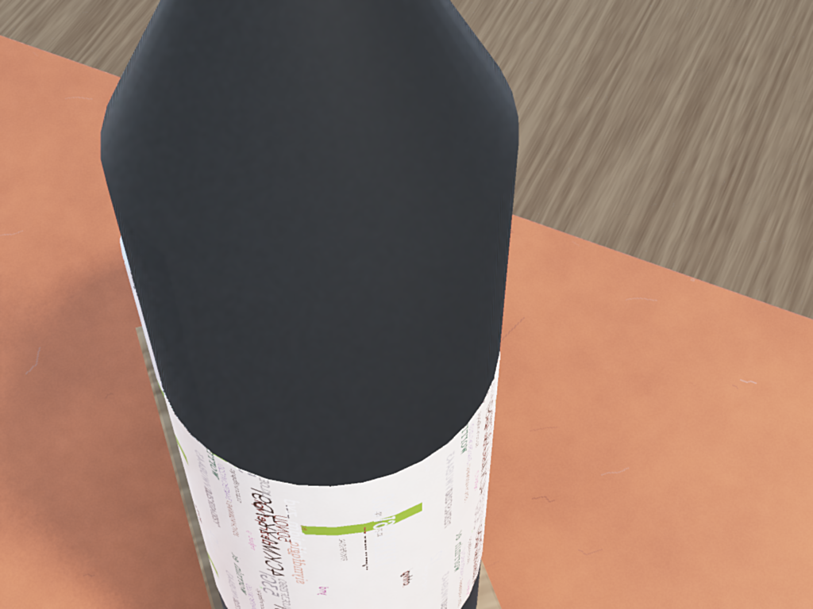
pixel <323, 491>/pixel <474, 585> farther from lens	pixel <474, 585>
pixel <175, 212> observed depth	10.3 inches
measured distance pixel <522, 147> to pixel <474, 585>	60.1 inches
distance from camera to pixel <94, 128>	27.3 inches
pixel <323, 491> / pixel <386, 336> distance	2.5 inches
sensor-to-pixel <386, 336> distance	11.0 inches
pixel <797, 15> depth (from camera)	82.1 inches
